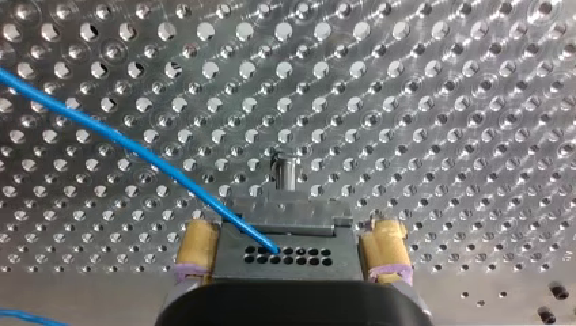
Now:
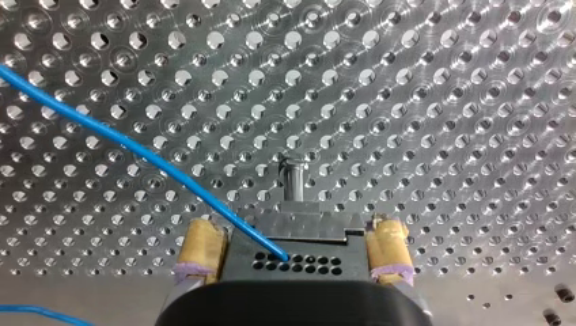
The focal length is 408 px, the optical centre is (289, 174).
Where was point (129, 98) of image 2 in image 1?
[119, 91]
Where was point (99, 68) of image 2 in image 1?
[89, 60]
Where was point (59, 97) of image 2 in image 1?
[48, 89]
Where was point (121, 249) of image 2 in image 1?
[112, 245]
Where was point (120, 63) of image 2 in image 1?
[110, 54]
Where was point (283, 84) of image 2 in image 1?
[274, 77]
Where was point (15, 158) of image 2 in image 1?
[5, 152]
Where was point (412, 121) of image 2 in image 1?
[404, 115]
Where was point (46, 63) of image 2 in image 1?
[35, 55]
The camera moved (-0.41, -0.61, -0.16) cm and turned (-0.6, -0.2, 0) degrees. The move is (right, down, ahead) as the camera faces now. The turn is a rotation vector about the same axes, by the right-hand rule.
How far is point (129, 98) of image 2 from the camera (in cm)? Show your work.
Match in image 1: (119, 91)
Lens distortion: small
Without the rotation = (119, 91) rotated by (0.6, 0.2, 0) degrees = (120, 87)
Parallax in y = 87 - 98 = -11 px
Pixels from centre = 87 - 174 = -87 px
Depth = (focal length * move down - pixels from centre * move ahead) / parallax = (408 * (-0.61) - (-87) * (-0.16)) / (-11) = (-248.88 - 13.92) / (-11) = -262.8 / (-11) = 23.9 cm
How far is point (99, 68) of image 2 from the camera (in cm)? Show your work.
Match in image 1: (89, 60)
Lens distortion: small
Without the rotation = (89, 60) rotated by (0.6, 0.2, 0) degrees = (90, 56)
Parallax in y = 56 - 68 = -12 px
Pixels from centre = 56 - 174 = -118 px
Depth = (focal length * move down - pixels from centre * move ahead) / parallax = (408 * (-0.61) - (-118) * (-0.16)) / (-12) = (-248.88 - 18.88) / (-12) = -267.76 / (-12) = 22.3 cm
